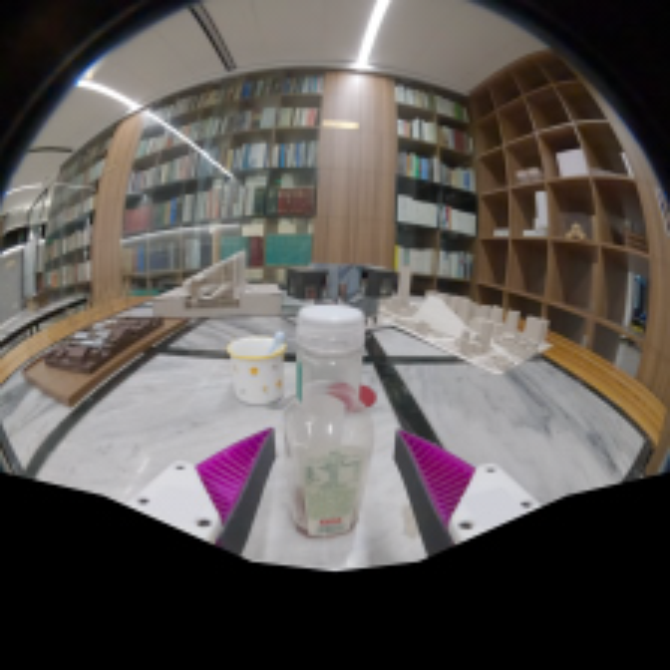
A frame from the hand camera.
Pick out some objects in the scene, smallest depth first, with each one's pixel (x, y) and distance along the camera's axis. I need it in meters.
clear plastic bottle: [330, 339]; 0.150 m
clear plastic bottle: [330, 432]; 0.158 m
white paper cup: [258, 378]; 0.388 m
red round object: [366, 393]; 0.464 m
white architectural model: [489, 339]; 0.677 m
white architectural model: [216, 291]; 0.952 m
wooden bookshelf: [261, 130]; 1.913 m
wooden bookshelf: [435, 142]; 1.998 m
book: [255, 243]; 2.283 m
book: [294, 249]; 2.307 m

